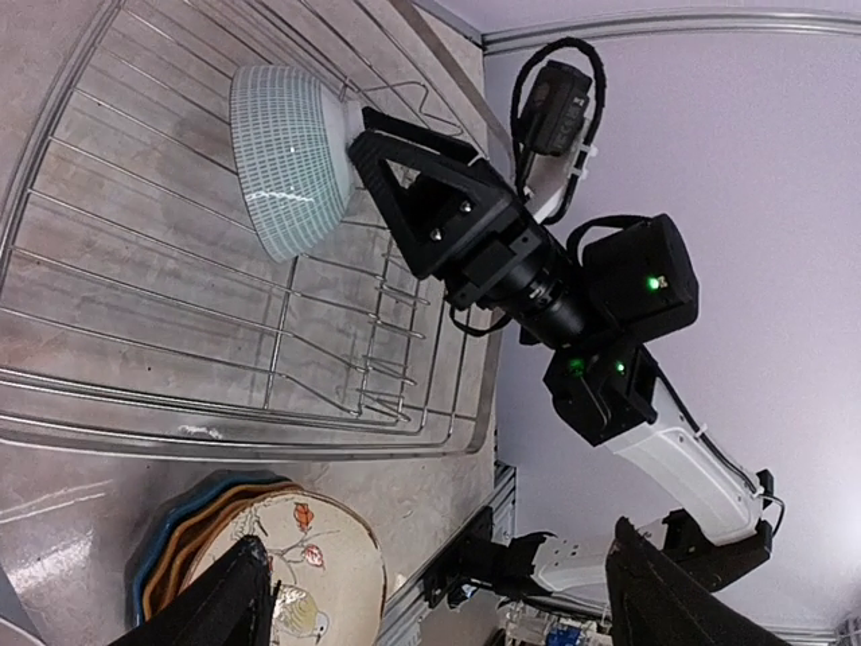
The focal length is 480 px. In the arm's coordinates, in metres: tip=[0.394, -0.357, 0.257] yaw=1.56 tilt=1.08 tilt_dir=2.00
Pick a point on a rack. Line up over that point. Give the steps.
Rack: at (159, 339)
Where the gripper would land: (75, 405)
Offset right in the image: about 0.062 m
Offset up in the image: about 0.033 m
Image right, in the arm's axes = (cos(yaw), sin(yaw)) = (cos(1.56), sin(1.56)) = (0.011, 1.000)
Image up, in the arm's axes = (-sin(yaw), cos(yaw)) = (-1.000, 0.011)
Move = offset right * image right + offset up * image up = 0.062 * (0.011, 1.000) + 0.033 * (-1.000, 0.011) = (-0.032, 0.062) m
Target = tip + move = (0.394, -0.357) + (-0.032, 0.062) = (0.362, -0.295) m
Distance to move = sqrt((-0.032)^2 + 0.062^2) = 0.070 m
Lined up to begin with (within 0.02 m)? 0.070 >= 0.02, so no
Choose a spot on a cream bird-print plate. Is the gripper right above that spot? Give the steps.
Cream bird-print plate: at (324, 551)
Where the gripper would land: (75, 405)
Offset right in the image: about 0.150 m
Offset up in the image: about -0.137 m
Image right, in the arm's axes = (cos(yaw), sin(yaw)) = (cos(1.56), sin(1.56)) = (0.011, 1.000)
Image up, in the arm's axes = (-sin(yaw), cos(yaw)) = (-1.000, 0.011)
Move = offset right * image right + offset up * image up = 0.150 * (0.011, 1.000) + (-0.137) * (-1.000, 0.011) = (0.139, 0.148) m
Target = tip + move = (0.394, -0.357) + (0.139, 0.148) = (0.533, -0.209) m
Distance to move = sqrt(0.139^2 + 0.148^2) = 0.203 m
Lined up (within 0.02 m)? 0.203 >= 0.02, so no
